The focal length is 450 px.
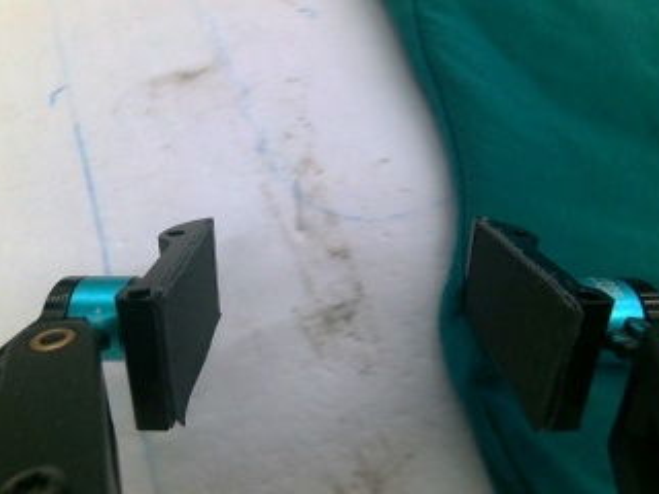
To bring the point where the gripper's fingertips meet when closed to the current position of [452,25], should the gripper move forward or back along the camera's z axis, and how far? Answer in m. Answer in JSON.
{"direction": "forward", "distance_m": 0.033}

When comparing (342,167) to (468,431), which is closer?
(468,431)

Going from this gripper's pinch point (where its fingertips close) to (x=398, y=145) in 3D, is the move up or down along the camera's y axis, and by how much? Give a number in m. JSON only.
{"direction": "up", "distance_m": 0.036}

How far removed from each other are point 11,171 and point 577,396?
159 mm

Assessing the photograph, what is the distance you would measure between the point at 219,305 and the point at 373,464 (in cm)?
5.2

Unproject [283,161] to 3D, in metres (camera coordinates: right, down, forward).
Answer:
(-0.014, -0.025, 0.132)

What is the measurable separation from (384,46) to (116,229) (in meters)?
0.105

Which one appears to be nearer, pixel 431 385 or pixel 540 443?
pixel 540 443

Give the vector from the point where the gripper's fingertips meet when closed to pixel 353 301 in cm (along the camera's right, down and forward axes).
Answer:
(0.3, 0.7, 0.0)

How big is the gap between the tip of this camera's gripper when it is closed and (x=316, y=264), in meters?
0.008

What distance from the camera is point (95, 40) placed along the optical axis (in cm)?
15.7

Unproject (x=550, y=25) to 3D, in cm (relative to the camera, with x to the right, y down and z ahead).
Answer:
(6.3, -6.3, 13.1)

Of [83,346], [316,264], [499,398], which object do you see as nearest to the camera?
[83,346]

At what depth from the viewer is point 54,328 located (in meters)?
0.066

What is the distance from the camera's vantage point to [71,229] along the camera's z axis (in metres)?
0.124

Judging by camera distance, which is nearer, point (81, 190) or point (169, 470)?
point (169, 470)

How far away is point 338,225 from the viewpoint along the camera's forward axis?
0.122 metres

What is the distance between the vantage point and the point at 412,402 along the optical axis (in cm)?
10.3

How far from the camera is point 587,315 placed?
69mm

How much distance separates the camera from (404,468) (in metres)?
0.098

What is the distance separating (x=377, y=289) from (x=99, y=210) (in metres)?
0.083

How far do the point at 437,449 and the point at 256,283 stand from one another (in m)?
0.058

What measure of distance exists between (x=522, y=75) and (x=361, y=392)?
94 mm

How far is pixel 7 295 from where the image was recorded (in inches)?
4.55

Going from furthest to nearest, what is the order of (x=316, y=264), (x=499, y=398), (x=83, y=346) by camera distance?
1. (x=316, y=264)
2. (x=499, y=398)
3. (x=83, y=346)

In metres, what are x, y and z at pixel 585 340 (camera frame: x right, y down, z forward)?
(0.039, 0.014, 0.070)

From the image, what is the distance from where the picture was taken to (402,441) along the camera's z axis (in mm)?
100
